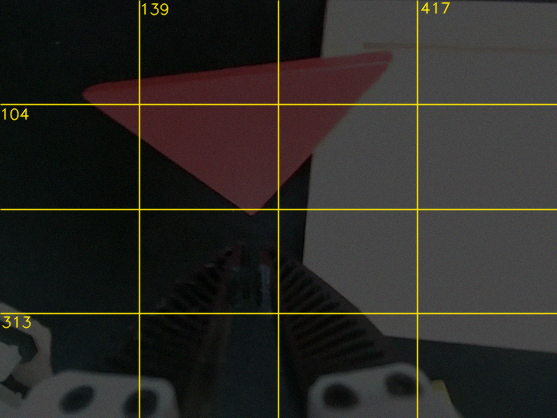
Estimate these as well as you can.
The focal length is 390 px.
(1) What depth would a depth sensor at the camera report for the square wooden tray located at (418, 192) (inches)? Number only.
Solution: 5.8
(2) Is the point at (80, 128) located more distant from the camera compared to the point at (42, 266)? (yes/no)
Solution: No.
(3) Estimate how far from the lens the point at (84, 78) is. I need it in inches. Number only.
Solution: 5.3
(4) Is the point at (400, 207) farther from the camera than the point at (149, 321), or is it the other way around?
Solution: point at (400, 207)
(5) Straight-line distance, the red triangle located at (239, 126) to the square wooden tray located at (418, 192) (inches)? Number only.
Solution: 2.8
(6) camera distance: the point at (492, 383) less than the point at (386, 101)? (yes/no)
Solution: No.
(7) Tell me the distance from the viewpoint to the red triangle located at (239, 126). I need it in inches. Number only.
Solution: 5.3
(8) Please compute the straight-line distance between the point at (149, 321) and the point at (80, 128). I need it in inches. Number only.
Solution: 3.3
